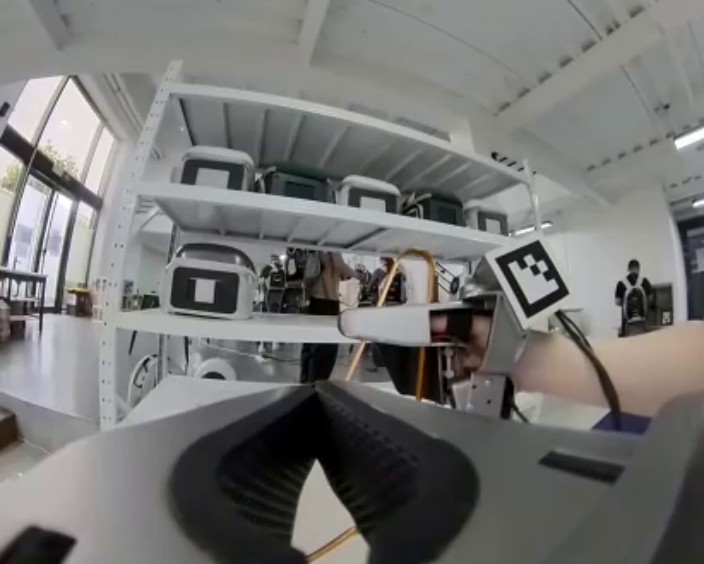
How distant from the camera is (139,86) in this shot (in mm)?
2673

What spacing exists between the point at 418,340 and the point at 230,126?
115.8 cm

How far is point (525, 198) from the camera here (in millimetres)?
4065

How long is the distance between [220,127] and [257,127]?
17.5 centimetres

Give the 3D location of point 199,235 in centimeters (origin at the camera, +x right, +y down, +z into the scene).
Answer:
(-75.5, -22.7, 112.7)

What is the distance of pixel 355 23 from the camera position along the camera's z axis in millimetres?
1203

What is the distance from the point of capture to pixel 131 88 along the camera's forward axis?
2627 millimetres

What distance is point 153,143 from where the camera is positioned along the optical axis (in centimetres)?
61.5

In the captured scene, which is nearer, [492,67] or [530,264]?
[530,264]

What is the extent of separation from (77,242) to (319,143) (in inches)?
190.89

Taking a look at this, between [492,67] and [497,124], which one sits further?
[497,124]

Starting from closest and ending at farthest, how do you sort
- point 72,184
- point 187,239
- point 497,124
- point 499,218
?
point 187,239 → point 499,218 → point 497,124 → point 72,184

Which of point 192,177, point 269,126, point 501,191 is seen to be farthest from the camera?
point 501,191

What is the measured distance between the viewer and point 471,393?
0.20 m

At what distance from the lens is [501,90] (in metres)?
1.74

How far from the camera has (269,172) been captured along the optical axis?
2.927 feet

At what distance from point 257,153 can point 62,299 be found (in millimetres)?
4451

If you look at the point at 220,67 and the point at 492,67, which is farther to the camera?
the point at 492,67

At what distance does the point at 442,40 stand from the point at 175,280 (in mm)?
2130

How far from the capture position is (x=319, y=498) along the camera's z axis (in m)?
0.49

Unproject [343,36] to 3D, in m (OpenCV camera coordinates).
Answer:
(0.015, -1.619, 1.303)

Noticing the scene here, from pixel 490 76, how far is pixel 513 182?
1.06m

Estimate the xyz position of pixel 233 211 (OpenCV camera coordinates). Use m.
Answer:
(-0.429, -0.258, 0.855)
